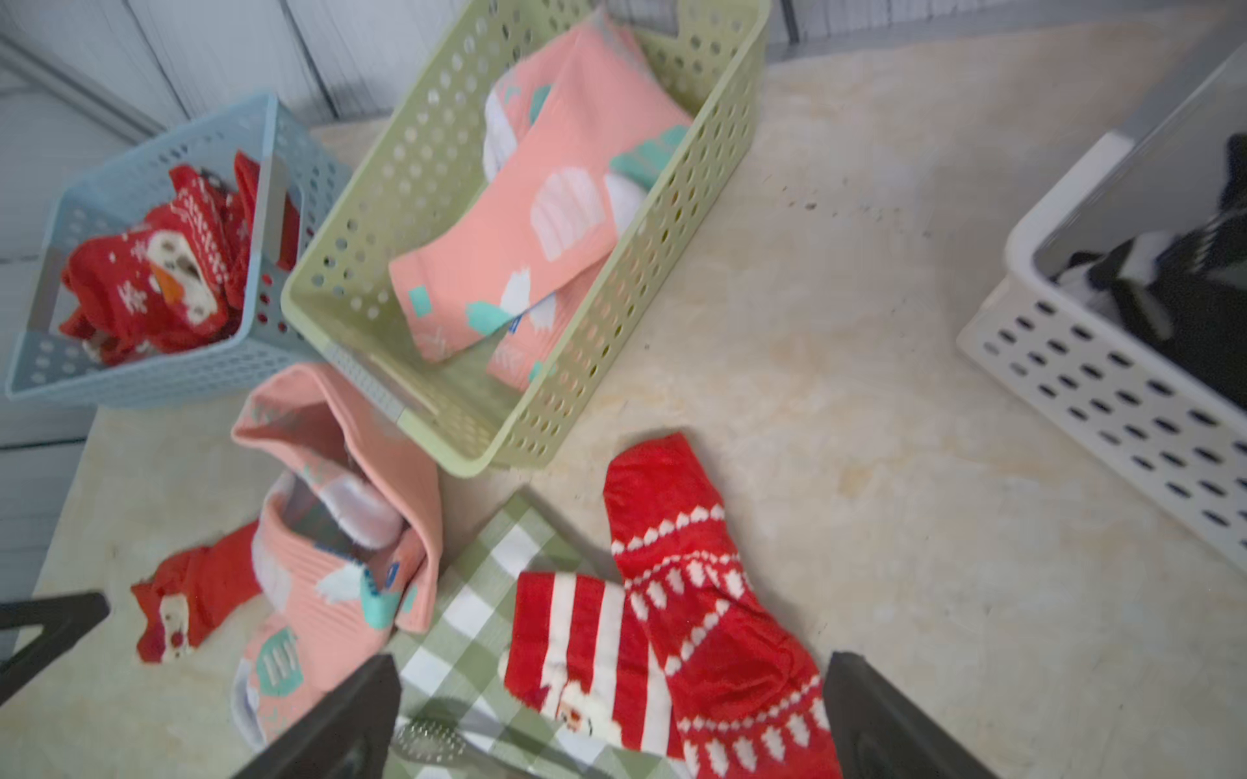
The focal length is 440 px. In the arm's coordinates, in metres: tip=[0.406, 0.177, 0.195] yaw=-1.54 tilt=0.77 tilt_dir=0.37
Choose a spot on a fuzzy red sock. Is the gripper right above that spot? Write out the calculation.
Fuzzy red sock: pixel (201, 582)
Going straight down, the gripper lands at: (706, 584)
Error right in the picture ~ -0.416 m
Error up in the picture ~ -0.013 m
Picture right, in the arm's axes = (cos(yaw), sin(yaw)) = (cos(-1.54), sin(-1.54)) = (0.031, -1.000)
Picture up, in the arm's axes = (-sin(yaw), cos(yaw)) = (1.000, 0.031)
Move = error right * picture right + error up * picture up = -0.416 * (0.031, -1.000) + (-0.013) * (1.000, 0.031) = (-0.026, 0.416) m
Goal = tip + move = (0.406, 0.177) + (-0.026, 0.416) = (0.380, 0.593) m
Length of the move = sqrt((-0.026)**2 + 0.416**2) = 0.417 m
Lined up (within 0.02 m)? 0.417 >= 0.02, so no
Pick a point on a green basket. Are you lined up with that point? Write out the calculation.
Green basket: pixel (417, 182)
Going straight down, the gripper lands at: (706, 584)
Error right in the picture ~ -0.197 m
Error up in the picture ~ 0.263 m
Picture right, in the arm's axes = (cos(yaw), sin(yaw)) = (cos(-1.54), sin(-1.54)) = (0.031, -1.000)
Picture up, in the arm's axes = (-sin(yaw), cos(yaw)) = (1.000, 0.031)
Move = error right * picture right + error up * picture up = -0.197 * (0.031, -1.000) + 0.263 * (1.000, 0.031) = (0.257, 0.205) m
Goal = tip + move = (0.406, 0.177) + (0.257, 0.205) = (0.663, 0.382) m
Length of the move = sqrt(0.257**2 + 0.205**2) = 0.329 m
Lined up (within 0.02 m)? 0.329 >= 0.02, so no
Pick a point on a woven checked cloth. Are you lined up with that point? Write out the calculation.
Woven checked cloth: pixel (448, 661)
Going straight down, the gripper lands at: (706, 584)
Error right in the picture ~ -0.166 m
Error up in the picture ~ -0.049 m
Picture right, in the arm's axes = (cos(yaw), sin(yaw)) = (cos(-1.54), sin(-1.54)) = (0.031, -1.000)
Picture up, in the arm's axes = (-sin(yaw), cos(yaw)) = (1.000, 0.031)
Move = error right * picture right + error up * picture up = -0.166 * (0.031, -1.000) + (-0.049) * (1.000, 0.031) = (-0.054, 0.164) m
Goal = tip + move = (0.406, 0.177) + (-0.054, 0.164) = (0.352, 0.341) m
Length of the move = sqrt((-0.054)**2 + 0.164**2) = 0.173 m
Lined up (within 0.02 m)? 0.173 >= 0.02, so no
